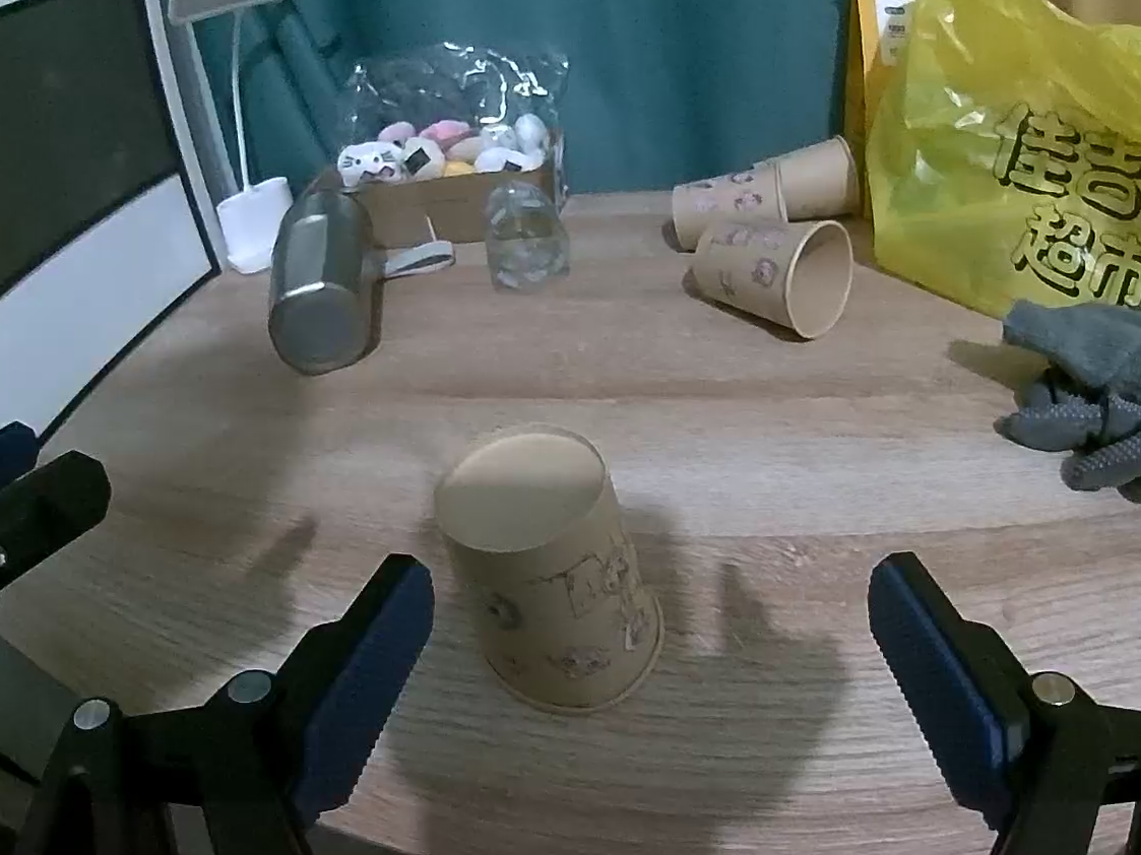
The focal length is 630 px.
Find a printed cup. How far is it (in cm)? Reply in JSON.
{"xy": [571, 627], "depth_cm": 17.8}
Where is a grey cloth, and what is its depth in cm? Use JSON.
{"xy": [1114, 351], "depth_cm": 25.7}
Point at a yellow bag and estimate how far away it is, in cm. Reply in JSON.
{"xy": [1052, 159], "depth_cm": 34.0}
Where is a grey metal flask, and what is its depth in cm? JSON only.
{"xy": [317, 264], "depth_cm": 37.3}
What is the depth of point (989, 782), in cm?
6.1
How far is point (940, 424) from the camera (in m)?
0.305
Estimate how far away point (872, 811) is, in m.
0.159
